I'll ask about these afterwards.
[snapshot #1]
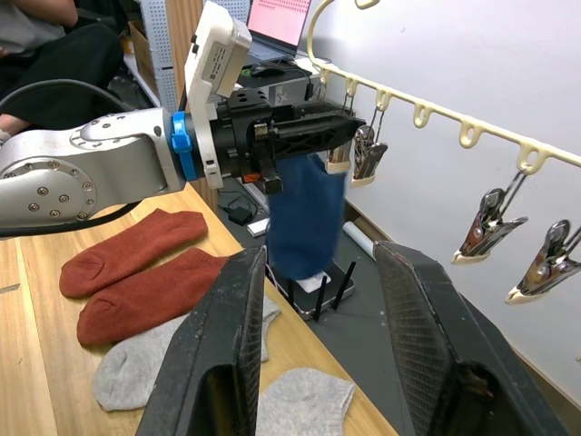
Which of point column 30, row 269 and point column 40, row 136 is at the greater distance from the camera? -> point column 30, row 269
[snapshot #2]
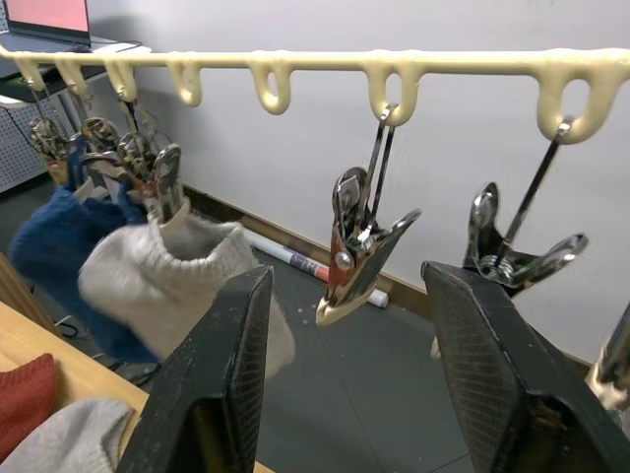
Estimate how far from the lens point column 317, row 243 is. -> roughly 119.3 centimetres
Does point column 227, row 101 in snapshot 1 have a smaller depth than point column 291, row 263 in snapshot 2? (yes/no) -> yes
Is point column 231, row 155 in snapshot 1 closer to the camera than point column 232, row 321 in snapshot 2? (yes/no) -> no
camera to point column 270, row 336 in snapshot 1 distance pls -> roughly 37.5 centimetres
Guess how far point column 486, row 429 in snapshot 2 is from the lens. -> roughly 6.8 centimetres
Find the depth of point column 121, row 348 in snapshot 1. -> roughly 33.7 centimetres
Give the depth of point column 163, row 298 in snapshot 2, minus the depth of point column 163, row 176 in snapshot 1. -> -3.7 centimetres
